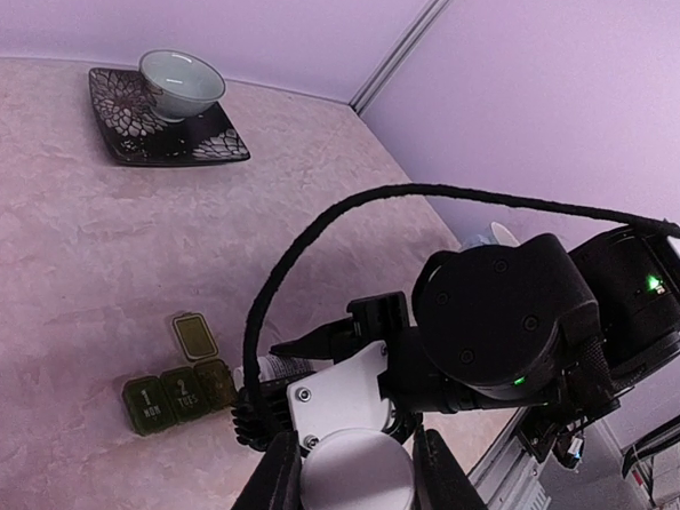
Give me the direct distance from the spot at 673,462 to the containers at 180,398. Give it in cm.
99.0

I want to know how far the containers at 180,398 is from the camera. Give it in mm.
265

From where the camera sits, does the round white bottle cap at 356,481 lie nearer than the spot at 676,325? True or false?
True.

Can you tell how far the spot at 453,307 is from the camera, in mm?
159

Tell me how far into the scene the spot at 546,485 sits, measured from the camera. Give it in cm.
44.5

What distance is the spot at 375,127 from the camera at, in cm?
96.5

